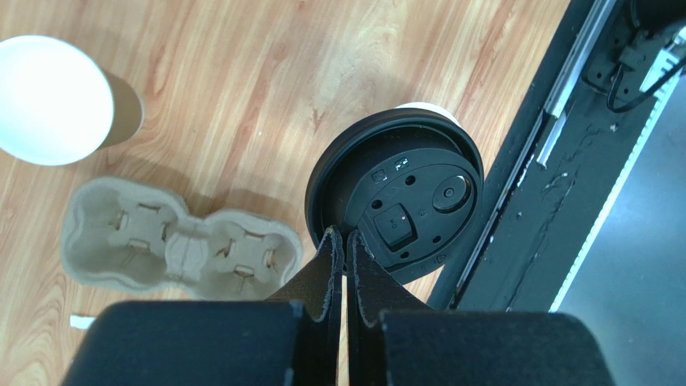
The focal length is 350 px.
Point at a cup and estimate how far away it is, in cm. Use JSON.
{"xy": [72, 113], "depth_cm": 25.1}
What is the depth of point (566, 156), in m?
0.41
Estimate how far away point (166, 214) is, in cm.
35.0
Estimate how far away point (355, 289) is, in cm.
8.4
